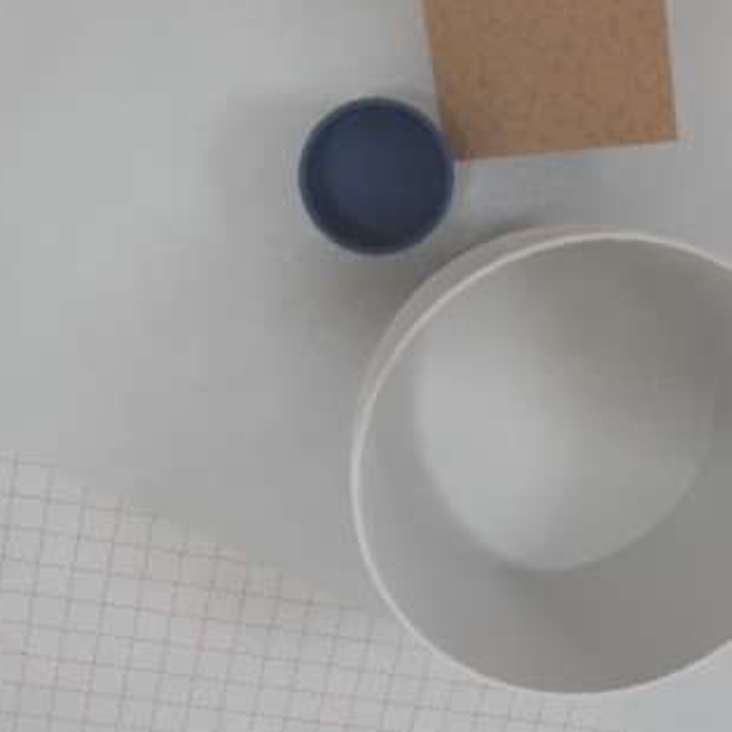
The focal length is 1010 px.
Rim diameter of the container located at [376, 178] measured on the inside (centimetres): 4.0 centimetres
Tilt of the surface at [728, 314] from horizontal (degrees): 80°
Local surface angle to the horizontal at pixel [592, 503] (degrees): 0°
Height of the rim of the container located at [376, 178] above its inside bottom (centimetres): 1.9 centimetres
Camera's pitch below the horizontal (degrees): 75°
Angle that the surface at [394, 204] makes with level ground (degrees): 0°
